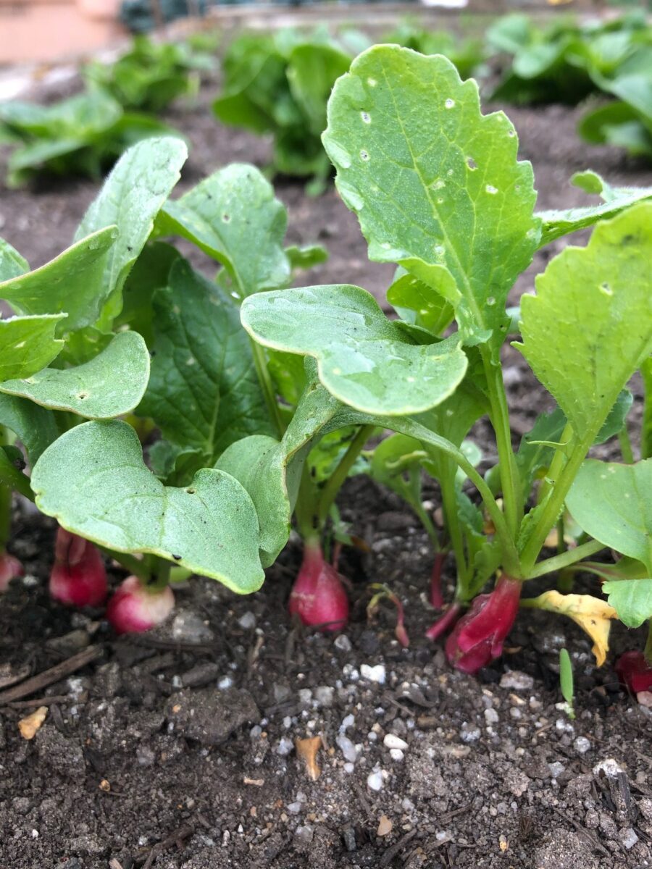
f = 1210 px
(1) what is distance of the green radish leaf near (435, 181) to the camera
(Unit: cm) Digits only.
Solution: 30.0
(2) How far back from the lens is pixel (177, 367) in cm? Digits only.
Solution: 35.6
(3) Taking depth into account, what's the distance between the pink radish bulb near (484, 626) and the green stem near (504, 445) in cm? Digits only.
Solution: 5.4
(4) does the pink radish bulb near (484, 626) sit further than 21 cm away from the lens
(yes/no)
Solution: yes
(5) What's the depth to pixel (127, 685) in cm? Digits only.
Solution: 34.5
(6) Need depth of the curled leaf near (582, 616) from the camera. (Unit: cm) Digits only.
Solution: 32.5
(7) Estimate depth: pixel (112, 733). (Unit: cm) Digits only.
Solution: 33.3
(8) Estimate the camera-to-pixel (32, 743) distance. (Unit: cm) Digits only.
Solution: 33.1
